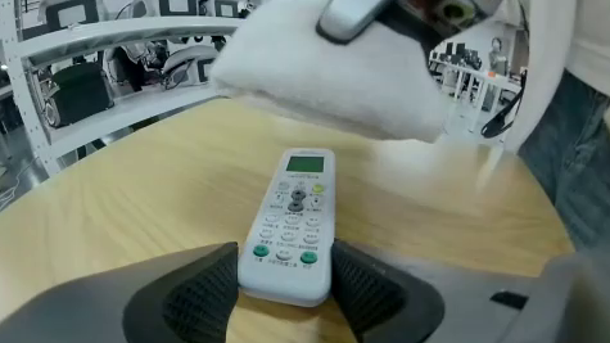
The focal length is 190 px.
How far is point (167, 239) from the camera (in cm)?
12.5
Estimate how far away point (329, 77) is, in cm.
10.3
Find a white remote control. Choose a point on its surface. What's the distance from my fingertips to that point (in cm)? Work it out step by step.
Where the fingertips would meet: at (295, 239), depth ≈ 11.0 cm
White remote control: at (289, 224), depth ≈ 10.2 cm
Forward = object depth - fingertip depth = 10.2 - 11.0 = -0.8 cm
Right of the fingertips ≈ -0.4 cm
Down from the fingertips ≈ -1.3 cm
Straight-line distance = sqrt(forward^2 + right^2 + down^2) = sqrt((-0.8)^2 + (-0.4)^2 + (-1.3)^2) = 1.6 cm
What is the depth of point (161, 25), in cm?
66.3
